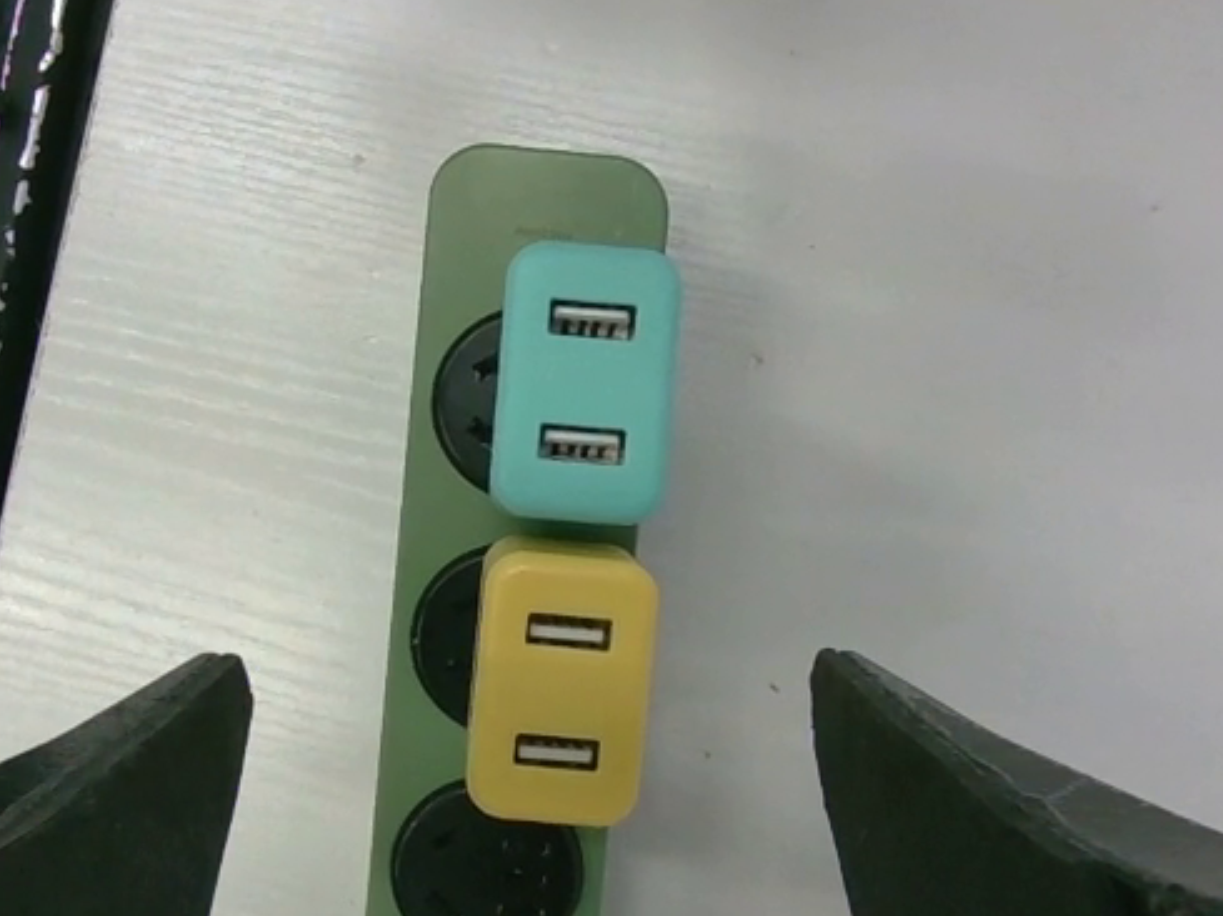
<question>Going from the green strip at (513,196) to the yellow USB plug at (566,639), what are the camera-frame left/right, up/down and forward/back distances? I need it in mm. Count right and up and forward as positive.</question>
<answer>9, -79, -42</answer>
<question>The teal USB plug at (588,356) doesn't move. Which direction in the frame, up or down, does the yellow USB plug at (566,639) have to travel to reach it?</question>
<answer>up</answer>
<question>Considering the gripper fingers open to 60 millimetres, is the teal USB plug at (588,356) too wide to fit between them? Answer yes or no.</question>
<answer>No</answer>
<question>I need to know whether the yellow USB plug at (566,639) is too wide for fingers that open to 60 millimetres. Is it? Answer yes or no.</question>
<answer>No</answer>
